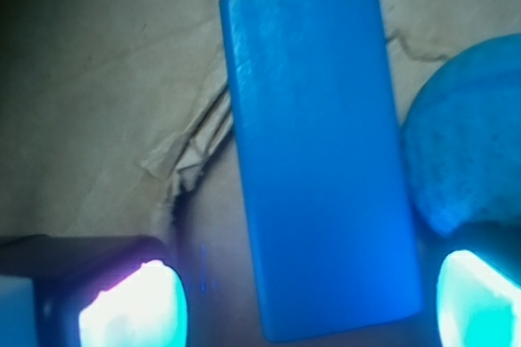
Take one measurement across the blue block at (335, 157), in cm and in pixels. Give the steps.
Real size ≈ 2.7 cm
Edge pixels: (241, 171), (398, 148)
Apparent size = √((398 − 241)² + (171 − 148)²) = 159 px
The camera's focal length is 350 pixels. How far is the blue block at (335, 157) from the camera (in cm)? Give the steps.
Distance = focal length × real size / apparent size = 350 × 2.7 / 159 = 5.9 cm
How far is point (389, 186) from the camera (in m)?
0.059
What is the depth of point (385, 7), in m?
0.074
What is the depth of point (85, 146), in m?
0.079
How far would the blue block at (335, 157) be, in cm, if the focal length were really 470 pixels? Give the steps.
Distance = focal length × real size / apparent size = 470 × 2.7 / 159 = 8.0 cm
